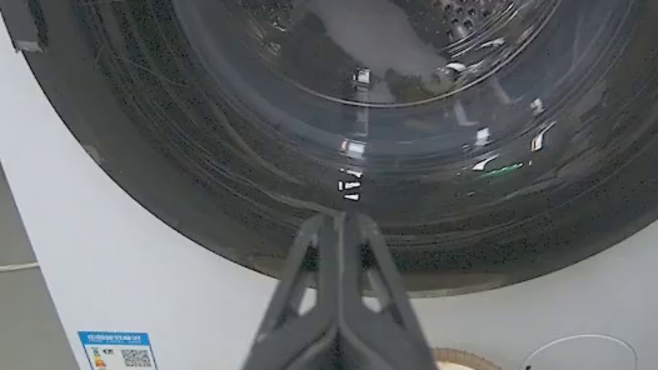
[INFO] range to point 405,213 (centimeters): 46
[INFO] range to point 154,220 (centimeters): 51
[INFO] range to point 55,188 (centimeters): 50
[INFO] range to point 546,369 (centimeters): 59
[INFO] range to point 45,55 (centimeters): 40
[INFO] range to point 548,155 (centimeters): 42
[INFO] depth to point 43,6 (centimeters): 39
